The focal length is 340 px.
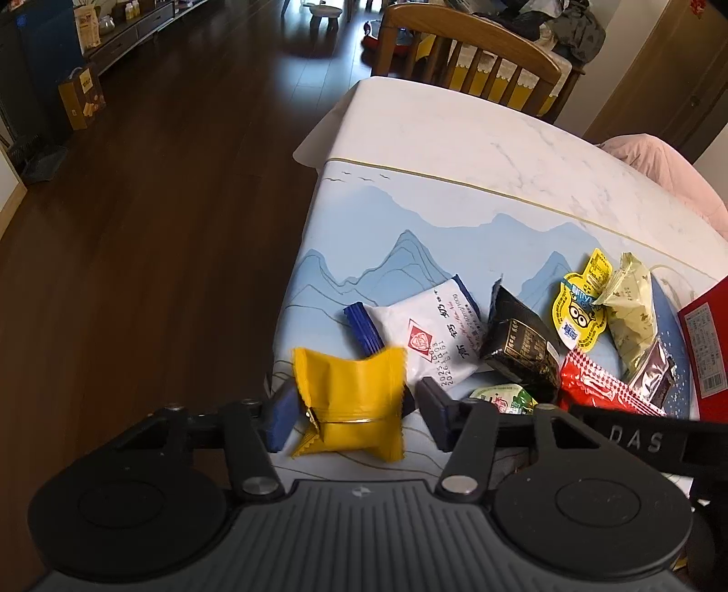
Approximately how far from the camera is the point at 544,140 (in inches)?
13.64

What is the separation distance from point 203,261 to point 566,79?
2044 millimetres

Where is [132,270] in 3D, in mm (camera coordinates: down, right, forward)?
(-106, -746, 933)

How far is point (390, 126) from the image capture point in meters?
0.285

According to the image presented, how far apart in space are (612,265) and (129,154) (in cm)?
166.3

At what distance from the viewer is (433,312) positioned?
0.600 feet

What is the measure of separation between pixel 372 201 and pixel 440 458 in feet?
0.570

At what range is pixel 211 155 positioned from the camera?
47.95 inches

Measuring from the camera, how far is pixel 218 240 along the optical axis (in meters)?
1.046

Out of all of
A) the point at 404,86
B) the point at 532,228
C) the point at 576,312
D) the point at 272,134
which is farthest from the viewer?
the point at 272,134

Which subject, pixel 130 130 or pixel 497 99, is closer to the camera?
pixel 130 130

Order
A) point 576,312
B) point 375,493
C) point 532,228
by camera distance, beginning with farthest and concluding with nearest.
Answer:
point 532,228 → point 576,312 → point 375,493

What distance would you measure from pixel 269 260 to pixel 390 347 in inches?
37.53

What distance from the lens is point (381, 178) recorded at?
24.9 centimetres

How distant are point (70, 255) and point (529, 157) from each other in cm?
137.4

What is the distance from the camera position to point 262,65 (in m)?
1.647

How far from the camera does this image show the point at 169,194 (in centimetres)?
109.4

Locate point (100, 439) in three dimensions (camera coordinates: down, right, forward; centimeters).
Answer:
(38.3, -73.2, 69.3)

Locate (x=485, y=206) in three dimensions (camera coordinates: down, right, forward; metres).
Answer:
(-0.079, 0.102, 0.259)

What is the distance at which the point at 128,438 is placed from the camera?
71 millimetres

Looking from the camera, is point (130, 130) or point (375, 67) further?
point (130, 130)

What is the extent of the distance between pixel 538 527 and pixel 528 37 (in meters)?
2.091

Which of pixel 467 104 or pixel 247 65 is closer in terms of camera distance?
pixel 467 104
